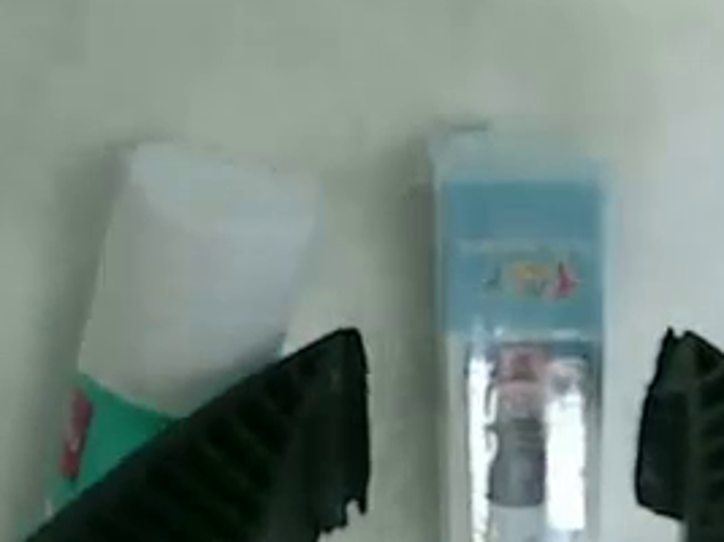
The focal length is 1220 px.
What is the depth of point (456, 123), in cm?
13.1
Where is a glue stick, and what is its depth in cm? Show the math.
Location: (183, 280)
Edges: (84, 322), (261, 365)
Apparent size = sqrt((261 - 84)^2 + (365 - 322)^2) = 182 px
Real size ≈ 1.9 cm
Depth = focal length * real size / apparent size = 1220 * 1.9 / 182 = 12.7 cm
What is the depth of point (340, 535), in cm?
14.6
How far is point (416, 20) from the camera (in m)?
0.128
